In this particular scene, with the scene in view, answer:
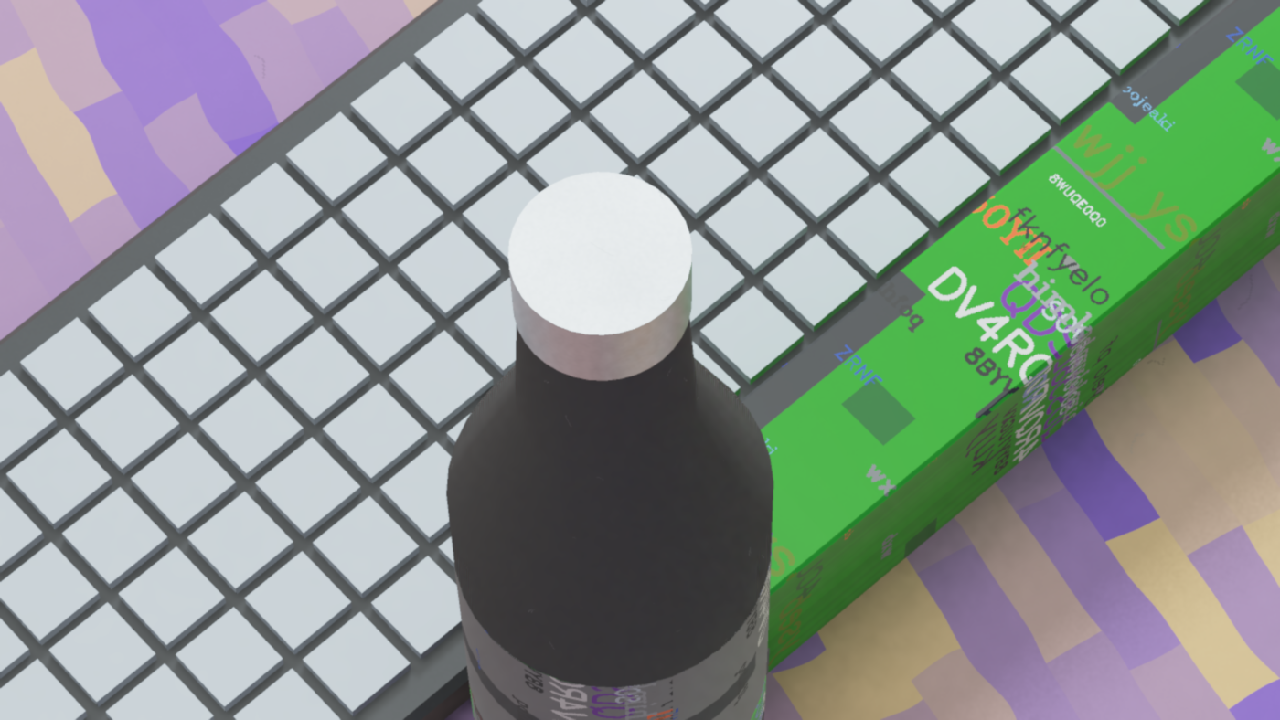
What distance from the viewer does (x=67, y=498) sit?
2.969ft

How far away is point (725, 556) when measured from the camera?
0.757 metres

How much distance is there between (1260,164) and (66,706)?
279 mm

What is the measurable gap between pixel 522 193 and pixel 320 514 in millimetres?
89

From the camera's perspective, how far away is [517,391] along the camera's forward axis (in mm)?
726

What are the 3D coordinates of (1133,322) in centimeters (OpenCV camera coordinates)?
(10.6, -0.8, 90.9)

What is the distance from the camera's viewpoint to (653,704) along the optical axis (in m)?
0.790

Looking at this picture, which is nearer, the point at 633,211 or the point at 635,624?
the point at 633,211

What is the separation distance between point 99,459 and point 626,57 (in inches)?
5.92

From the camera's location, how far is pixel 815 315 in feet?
3.026

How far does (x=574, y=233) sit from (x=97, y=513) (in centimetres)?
24.4

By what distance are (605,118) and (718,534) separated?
0.695 feet

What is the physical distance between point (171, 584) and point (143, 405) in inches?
1.69

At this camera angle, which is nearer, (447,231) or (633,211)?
(633,211)

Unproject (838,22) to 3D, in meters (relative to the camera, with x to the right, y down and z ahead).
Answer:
(0.045, -0.076, 0.955)

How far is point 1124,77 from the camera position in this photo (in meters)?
0.951

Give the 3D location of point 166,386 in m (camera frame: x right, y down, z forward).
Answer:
(-0.103, 0.006, 0.916)

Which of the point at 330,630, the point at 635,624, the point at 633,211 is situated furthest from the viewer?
the point at 330,630

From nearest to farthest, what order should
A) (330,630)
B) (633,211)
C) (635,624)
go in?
(633,211)
(635,624)
(330,630)

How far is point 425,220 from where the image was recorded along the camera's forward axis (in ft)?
3.063

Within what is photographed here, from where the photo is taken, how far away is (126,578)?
2.952 ft

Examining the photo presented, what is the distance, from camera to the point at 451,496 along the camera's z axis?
30.26 inches
